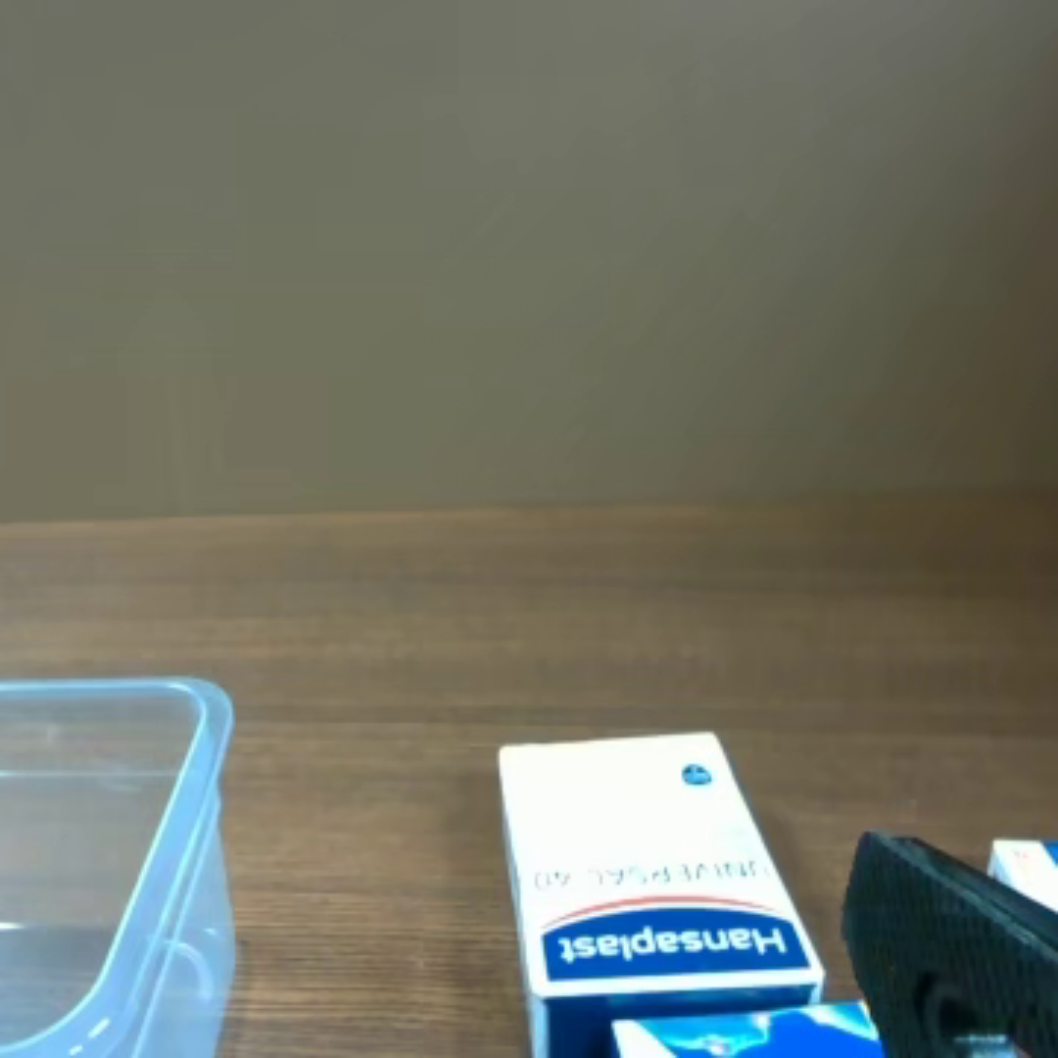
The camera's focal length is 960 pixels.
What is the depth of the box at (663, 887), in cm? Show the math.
Real span ≈ 8.0 cm
Endpoints: (514, 905), (777, 874)
Apparent span = √((777 - 514)² + (905 - 874)²) = 265 px
Distance = focal length · real span / apparent span = 960 · 8.0 / 265 = 29.0 cm
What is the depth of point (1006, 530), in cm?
56.3
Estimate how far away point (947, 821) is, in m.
0.354
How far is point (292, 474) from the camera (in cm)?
63.5
